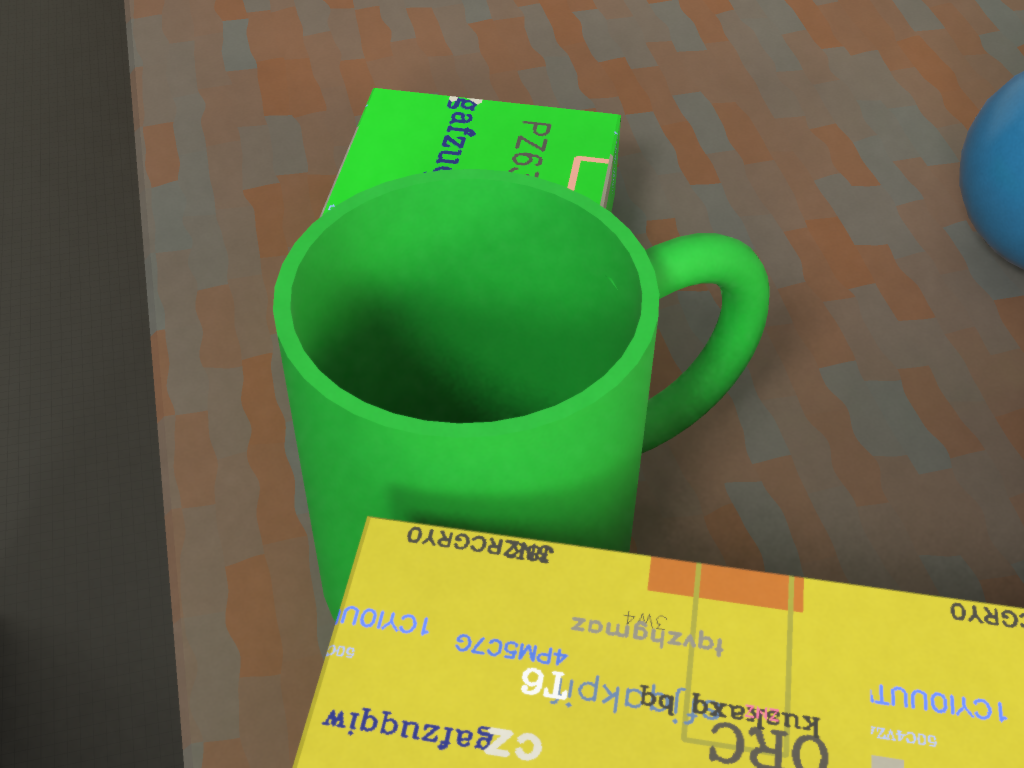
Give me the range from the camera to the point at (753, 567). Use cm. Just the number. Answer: 29.2
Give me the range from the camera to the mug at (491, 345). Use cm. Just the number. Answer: 28.8
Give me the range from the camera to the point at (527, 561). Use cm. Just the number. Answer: 20.5
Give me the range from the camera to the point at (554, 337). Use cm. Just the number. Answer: 27.9
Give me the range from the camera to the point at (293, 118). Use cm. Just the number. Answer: 40.0
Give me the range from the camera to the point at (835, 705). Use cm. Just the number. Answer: 18.9
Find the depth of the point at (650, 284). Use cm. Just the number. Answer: 23.5
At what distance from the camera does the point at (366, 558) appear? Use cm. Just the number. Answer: 20.6
